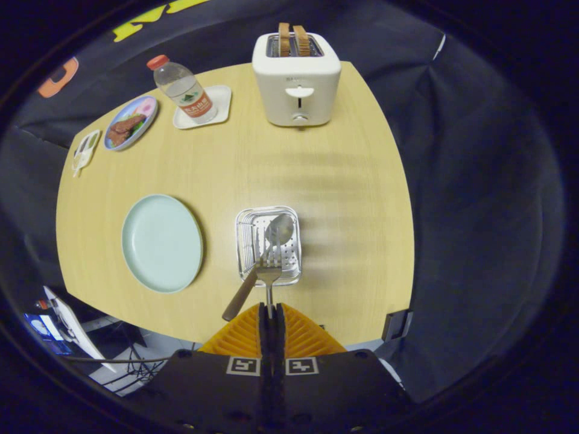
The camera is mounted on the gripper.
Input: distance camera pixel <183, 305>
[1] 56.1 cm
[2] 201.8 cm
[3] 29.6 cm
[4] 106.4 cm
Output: [3]
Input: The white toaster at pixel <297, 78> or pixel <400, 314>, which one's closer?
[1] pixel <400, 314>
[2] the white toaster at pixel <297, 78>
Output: [2]
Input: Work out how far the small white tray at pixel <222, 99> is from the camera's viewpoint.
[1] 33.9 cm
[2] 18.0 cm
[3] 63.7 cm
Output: [1]
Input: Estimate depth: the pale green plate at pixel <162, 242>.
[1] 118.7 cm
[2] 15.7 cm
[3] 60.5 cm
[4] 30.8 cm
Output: [4]
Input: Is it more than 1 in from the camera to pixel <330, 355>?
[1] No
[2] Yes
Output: [2]
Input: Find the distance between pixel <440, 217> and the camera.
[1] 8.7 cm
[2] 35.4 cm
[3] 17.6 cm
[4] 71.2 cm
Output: [2]
